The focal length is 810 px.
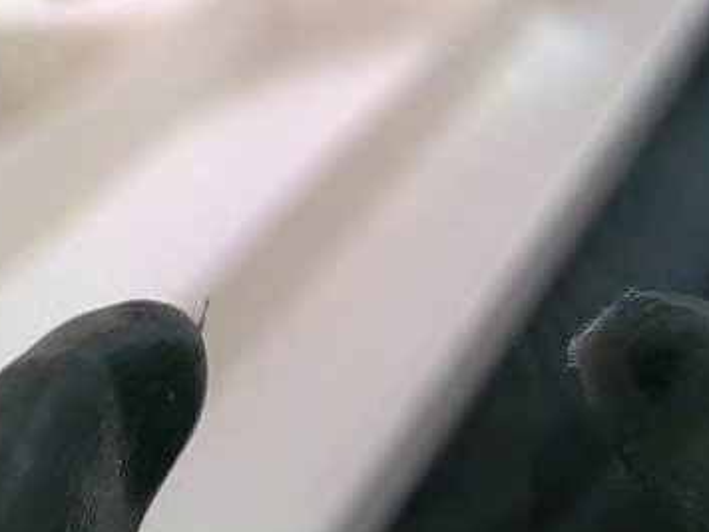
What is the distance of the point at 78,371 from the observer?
0.073 metres

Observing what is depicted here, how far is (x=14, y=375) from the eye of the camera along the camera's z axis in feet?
0.237

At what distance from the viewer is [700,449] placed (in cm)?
8.0

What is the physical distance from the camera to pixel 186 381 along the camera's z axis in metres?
0.092

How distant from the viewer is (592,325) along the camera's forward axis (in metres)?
0.105

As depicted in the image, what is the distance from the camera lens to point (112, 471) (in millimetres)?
73

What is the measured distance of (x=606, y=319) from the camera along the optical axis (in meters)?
0.098

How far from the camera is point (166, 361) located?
0.286 ft
